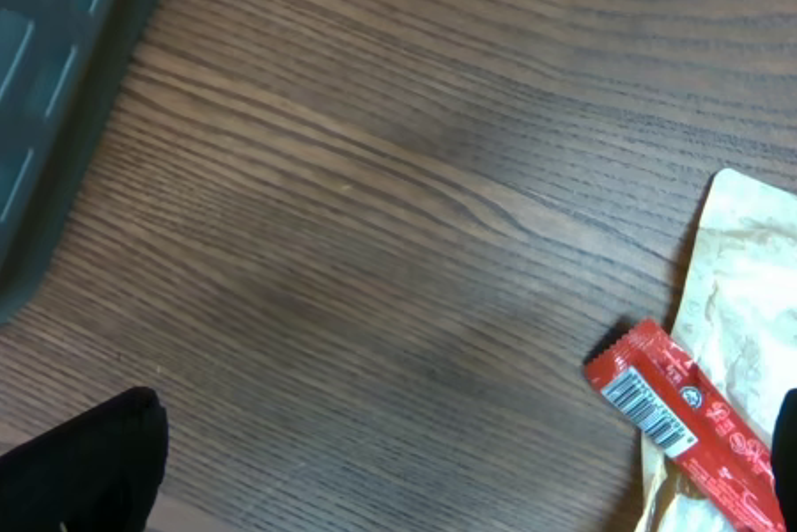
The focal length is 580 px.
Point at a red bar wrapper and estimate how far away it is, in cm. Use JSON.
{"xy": [647, 376], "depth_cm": 20.6}
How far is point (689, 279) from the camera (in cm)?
21.6
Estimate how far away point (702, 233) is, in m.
0.219
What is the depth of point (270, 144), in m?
0.229
